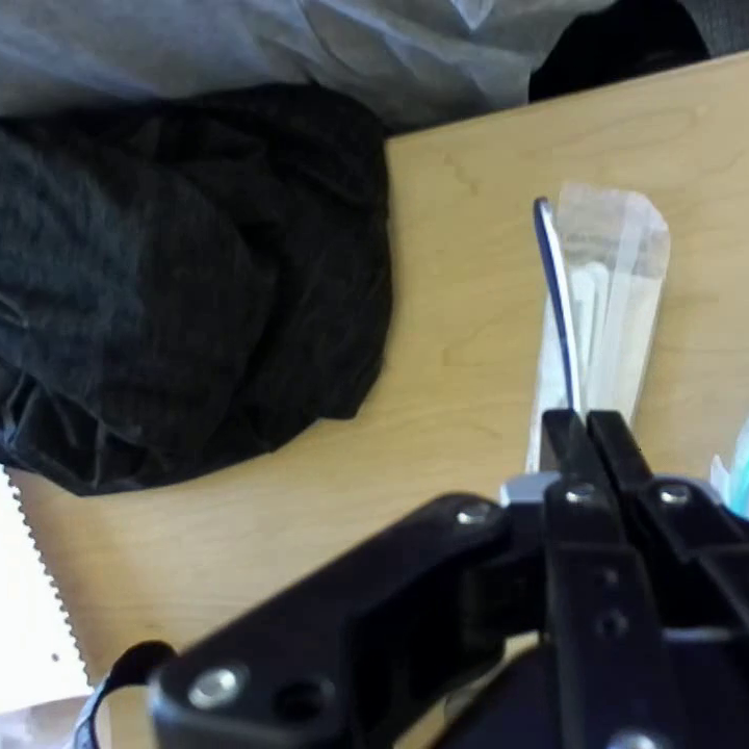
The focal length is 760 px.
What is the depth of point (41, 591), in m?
0.482
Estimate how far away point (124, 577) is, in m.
0.475
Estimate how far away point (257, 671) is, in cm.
8.7
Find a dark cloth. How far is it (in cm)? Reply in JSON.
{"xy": [124, 308], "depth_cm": 32.2}
